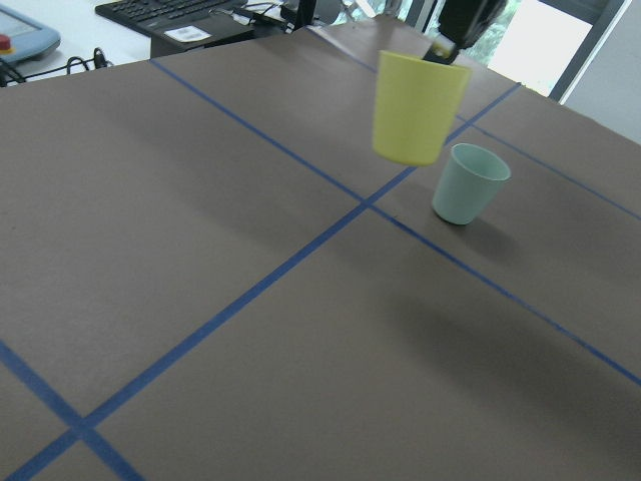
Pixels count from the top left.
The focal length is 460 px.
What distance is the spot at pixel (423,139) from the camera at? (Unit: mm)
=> Roughly 431 mm
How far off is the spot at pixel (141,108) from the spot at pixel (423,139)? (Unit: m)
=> Roughly 0.390 m
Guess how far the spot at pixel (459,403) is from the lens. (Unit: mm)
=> Roughly 416 mm
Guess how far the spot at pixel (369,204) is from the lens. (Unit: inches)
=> Roughly 23.9 in
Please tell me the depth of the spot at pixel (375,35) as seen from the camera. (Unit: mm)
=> Roughly 1167 mm
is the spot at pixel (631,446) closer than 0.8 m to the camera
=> Yes
